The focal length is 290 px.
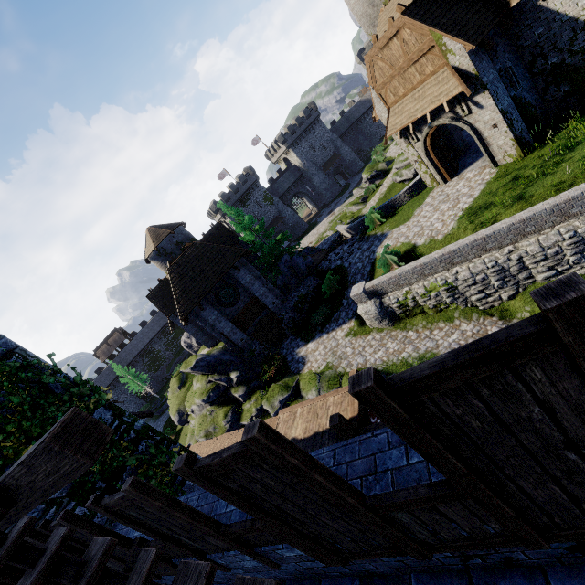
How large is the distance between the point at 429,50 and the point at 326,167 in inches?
2040

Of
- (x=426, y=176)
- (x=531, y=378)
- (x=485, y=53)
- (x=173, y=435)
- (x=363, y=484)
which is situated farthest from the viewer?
(x=173, y=435)

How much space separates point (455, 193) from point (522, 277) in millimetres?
6796

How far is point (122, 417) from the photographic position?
7.93 meters

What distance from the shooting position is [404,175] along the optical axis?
29.3 meters

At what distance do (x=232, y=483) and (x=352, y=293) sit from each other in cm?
1629

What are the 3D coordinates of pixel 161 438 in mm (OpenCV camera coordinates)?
(-3752, 4171, 8367)

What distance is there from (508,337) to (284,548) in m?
3.53

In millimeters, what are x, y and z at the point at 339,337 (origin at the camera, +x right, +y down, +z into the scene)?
(3221, 3096, 20016)

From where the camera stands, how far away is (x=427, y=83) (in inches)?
599

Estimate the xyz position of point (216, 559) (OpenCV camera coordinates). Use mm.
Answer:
(-1046, 3663, 4008)

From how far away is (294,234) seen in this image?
207ft

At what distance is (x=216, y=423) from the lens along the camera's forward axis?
22.1 m

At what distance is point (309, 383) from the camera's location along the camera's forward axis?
18641mm

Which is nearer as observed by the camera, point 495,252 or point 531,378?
point 531,378

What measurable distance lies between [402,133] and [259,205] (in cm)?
4437

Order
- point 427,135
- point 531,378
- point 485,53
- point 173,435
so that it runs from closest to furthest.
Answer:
point 531,378, point 485,53, point 427,135, point 173,435

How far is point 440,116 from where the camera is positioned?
1625cm

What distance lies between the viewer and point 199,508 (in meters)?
4.81

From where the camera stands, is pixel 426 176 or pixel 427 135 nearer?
pixel 427 135

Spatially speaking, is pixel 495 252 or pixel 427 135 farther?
pixel 427 135

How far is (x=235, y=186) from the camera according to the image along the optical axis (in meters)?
57.3

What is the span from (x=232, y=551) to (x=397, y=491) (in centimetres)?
279
